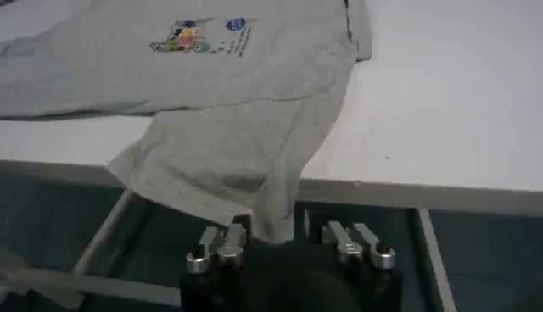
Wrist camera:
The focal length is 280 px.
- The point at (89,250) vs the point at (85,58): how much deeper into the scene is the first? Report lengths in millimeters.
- about 564 millimeters
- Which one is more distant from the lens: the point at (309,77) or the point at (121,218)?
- the point at (121,218)
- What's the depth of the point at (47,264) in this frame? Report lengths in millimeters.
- about 1051 millimeters
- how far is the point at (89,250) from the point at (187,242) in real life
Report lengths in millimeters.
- about 339 millimeters
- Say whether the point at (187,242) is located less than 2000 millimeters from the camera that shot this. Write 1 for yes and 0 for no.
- 1
